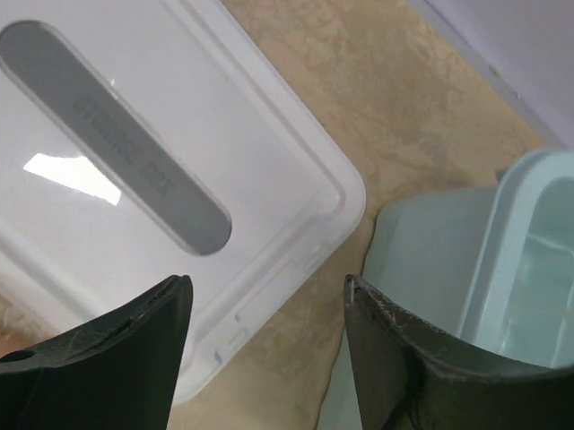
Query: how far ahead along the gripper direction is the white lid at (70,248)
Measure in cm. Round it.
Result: 6 cm
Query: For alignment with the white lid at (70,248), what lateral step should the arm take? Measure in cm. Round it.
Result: left: 12 cm
